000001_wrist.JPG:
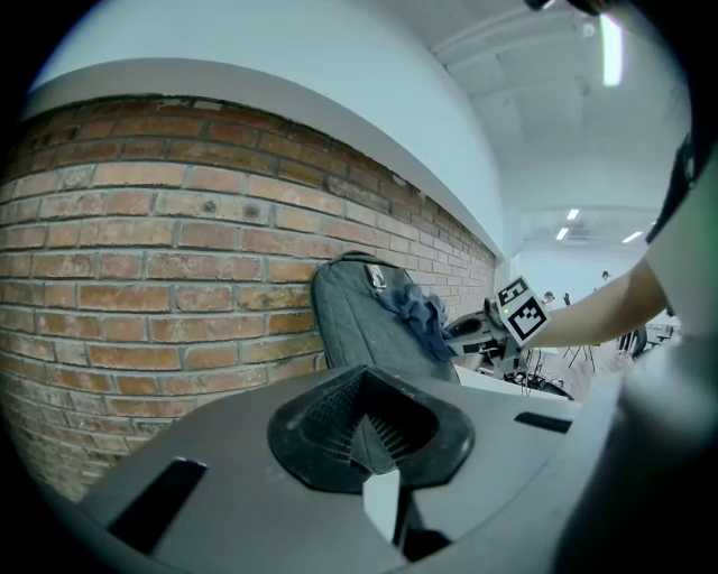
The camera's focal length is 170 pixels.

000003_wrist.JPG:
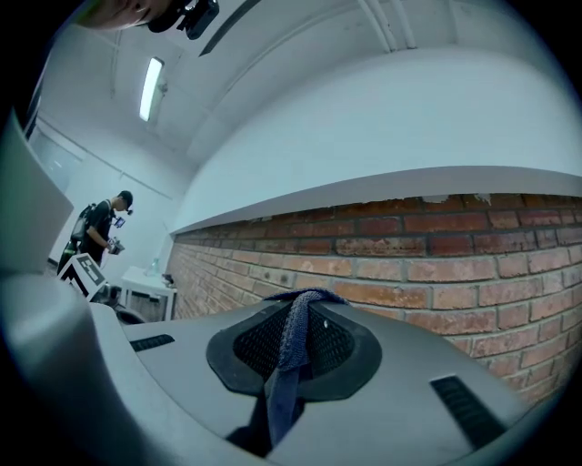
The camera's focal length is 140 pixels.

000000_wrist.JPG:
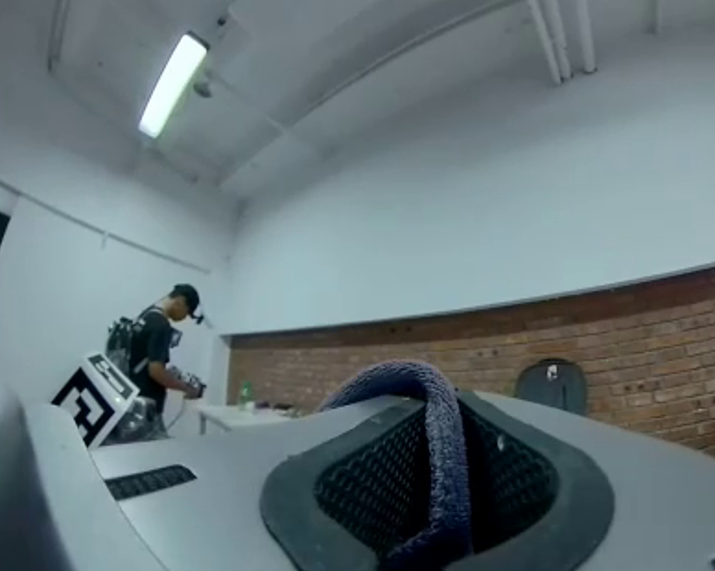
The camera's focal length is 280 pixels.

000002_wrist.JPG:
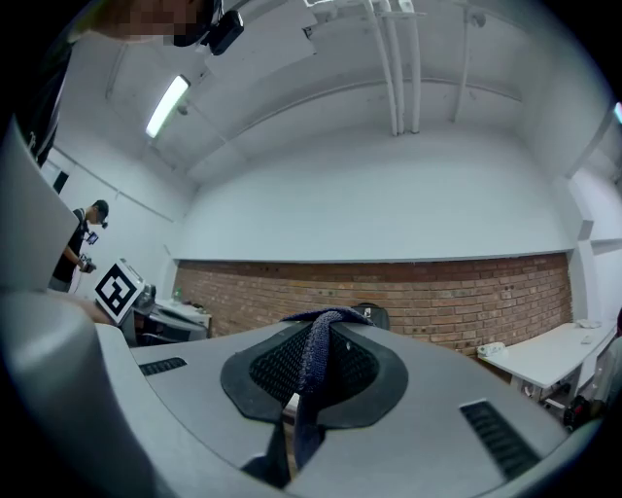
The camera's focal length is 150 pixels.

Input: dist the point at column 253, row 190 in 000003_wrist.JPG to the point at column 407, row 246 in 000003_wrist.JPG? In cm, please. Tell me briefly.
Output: ~52.5 cm
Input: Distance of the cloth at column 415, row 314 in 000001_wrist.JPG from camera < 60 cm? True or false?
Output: True
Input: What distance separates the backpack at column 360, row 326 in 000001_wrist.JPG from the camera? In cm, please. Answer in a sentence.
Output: The backpack at column 360, row 326 in 000001_wrist.JPG sits about 27.7 cm away.
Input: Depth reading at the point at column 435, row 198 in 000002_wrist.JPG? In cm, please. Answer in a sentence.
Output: I'd say 88.3 cm.
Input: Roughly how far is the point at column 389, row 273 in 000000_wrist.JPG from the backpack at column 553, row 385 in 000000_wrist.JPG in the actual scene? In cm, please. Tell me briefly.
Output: Estimated: 109.0 cm.
